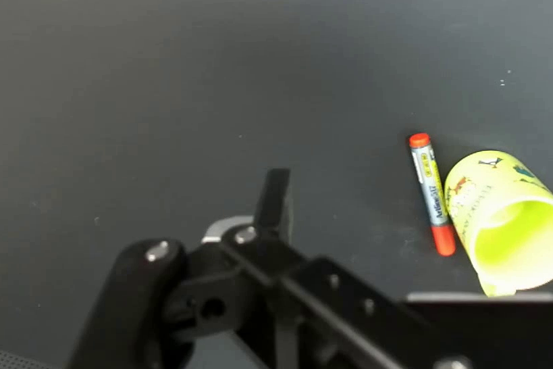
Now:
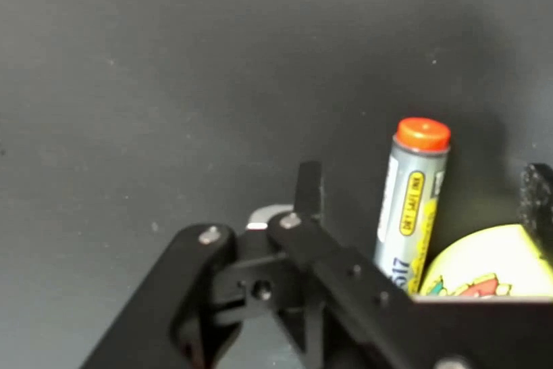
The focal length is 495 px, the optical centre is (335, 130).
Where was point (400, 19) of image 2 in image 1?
[394, 105]
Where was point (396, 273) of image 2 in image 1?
[432, 192]
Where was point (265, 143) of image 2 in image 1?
[364, 167]
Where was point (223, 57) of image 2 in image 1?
[338, 143]
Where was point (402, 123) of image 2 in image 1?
[410, 138]
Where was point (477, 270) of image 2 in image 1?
[458, 177]
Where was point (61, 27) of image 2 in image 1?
[278, 158]
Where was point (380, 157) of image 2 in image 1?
[408, 153]
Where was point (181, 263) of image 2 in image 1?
on the gripper
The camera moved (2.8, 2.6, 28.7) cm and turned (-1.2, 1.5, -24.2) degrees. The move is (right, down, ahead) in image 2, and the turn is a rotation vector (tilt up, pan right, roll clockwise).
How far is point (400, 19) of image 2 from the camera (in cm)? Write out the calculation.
In image 1: (394, 105)
Lens distortion: small
With the camera's turn undone = (394, 105) rotated by (1.2, -1.5, 24.2) degrees = (389, 119)
Disparity in y = 119 − 19 = 100 px
Pixels from centre = 119 − 130 = -11 px
Depth = (focal length × move down − pixels from centre × move ahead) / disparity = (495 × 2.6 − (-11) × 28.7) / 100 = (1287 − (-315.7)) / 100 = 1602.7 / 100 = 16.0 cm
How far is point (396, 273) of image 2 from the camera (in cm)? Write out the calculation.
In image 1: (432, 192)
Lens distortion: small
With the camera's turn undone = (432, 192) rotated by (1.2, -1.5, 24.2) degrees = (387, 213)
Disparity in y = 213 − 273 = -60 px
Pixels from centre = 213 − 130 = 83 px
Depth = (focal length × move down − pixels from centre × move ahead) / disparity = (495 × 2.6 − 83 × 28.7) / (-60) = (1287 − 2382.1) / (-60) = -1095.1 / (-60) = 18.3 cm
